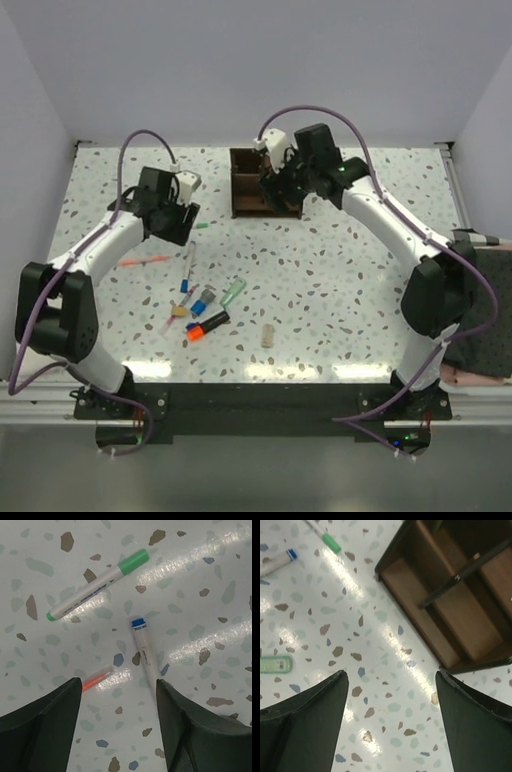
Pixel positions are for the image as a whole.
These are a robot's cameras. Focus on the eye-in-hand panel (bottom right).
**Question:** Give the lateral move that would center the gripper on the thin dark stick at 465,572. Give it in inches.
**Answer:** right by 3

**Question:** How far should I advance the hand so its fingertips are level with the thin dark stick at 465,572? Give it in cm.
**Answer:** 11

